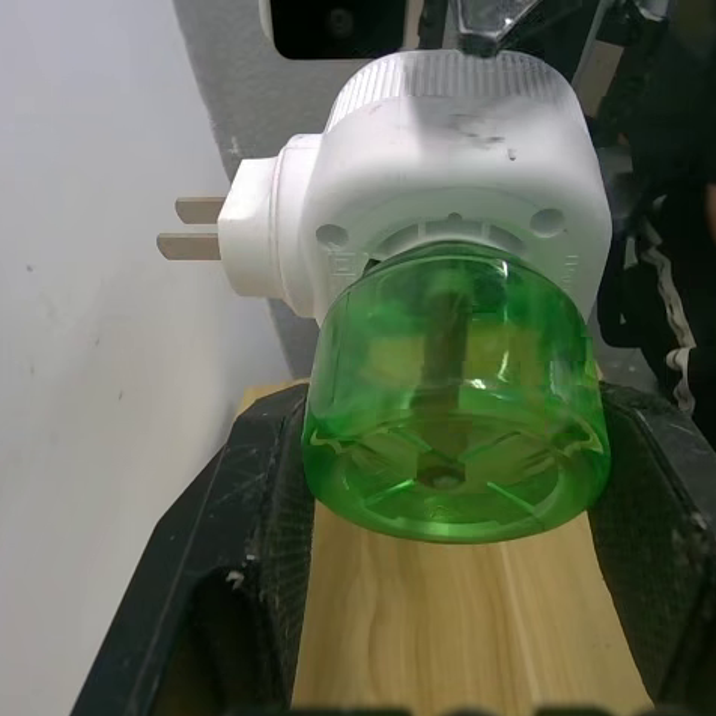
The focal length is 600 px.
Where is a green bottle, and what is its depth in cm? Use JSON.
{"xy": [455, 429], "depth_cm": 7.1}
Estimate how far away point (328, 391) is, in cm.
7.7
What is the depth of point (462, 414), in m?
0.068
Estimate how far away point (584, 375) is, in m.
0.078
